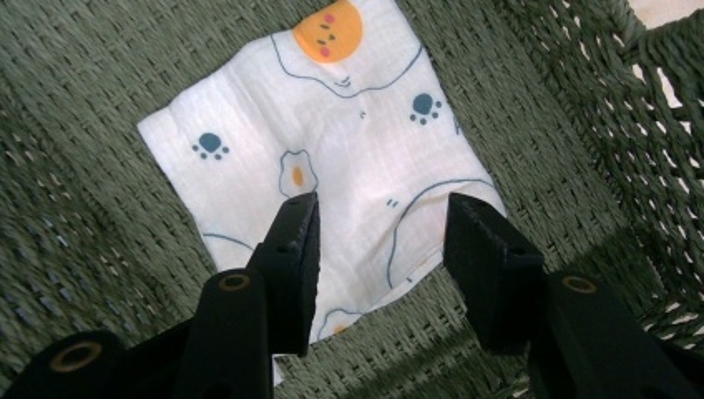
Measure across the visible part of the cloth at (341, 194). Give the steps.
Physical span ~ 14.8 cm
Edge pixels: (253, 41), (399, 295)
Apparent span = sqrt((399 - 253)**2 + (295 - 41)**2) = 293 px
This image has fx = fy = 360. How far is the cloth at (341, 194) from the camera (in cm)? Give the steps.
Depth = focal length * physical span / apparent span = 360 * 14.8 / 293 = 18.2 cm
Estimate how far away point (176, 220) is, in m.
0.209
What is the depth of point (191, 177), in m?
0.190
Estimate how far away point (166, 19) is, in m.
0.195
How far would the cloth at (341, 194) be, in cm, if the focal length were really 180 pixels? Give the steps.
Depth = focal length * physical span / apparent span = 180 * 14.8 / 293 = 9.1 cm
